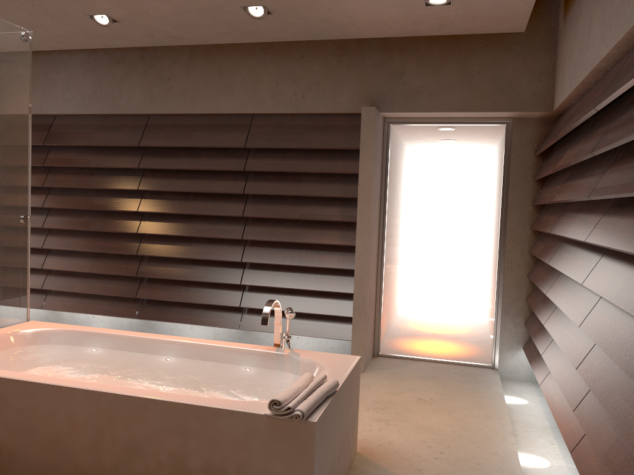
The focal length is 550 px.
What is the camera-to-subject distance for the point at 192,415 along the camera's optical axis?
6.71ft

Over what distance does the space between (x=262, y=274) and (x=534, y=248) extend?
2143mm

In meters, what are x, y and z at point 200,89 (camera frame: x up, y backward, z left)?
(1.25, -4.66, 0.99)

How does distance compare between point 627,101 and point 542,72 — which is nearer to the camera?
point 627,101

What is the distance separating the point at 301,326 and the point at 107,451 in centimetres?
244

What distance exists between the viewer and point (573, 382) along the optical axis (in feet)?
8.63

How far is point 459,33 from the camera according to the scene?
12.6ft

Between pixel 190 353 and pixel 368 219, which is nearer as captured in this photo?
pixel 190 353

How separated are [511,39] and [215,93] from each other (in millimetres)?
2370

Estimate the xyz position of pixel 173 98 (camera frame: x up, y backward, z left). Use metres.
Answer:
(1.20, -4.73, 1.24)

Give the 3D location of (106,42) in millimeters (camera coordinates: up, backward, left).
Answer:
(1573, -4435, 1703)

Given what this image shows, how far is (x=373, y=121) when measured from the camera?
13.3 ft

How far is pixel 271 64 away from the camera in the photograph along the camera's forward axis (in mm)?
4489

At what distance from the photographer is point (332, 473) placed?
88.2 inches

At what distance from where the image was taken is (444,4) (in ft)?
10.9

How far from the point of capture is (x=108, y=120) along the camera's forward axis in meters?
4.96

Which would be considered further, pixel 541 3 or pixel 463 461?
pixel 541 3

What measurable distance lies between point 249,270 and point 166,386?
7.15ft

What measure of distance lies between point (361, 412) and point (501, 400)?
3.32 feet

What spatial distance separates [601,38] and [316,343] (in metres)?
3.03

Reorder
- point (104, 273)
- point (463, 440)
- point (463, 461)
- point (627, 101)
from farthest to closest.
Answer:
point (104, 273) → point (463, 440) → point (463, 461) → point (627, 101)

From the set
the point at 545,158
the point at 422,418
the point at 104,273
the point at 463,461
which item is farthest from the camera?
the point at 104,273

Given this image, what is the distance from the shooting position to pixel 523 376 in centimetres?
435
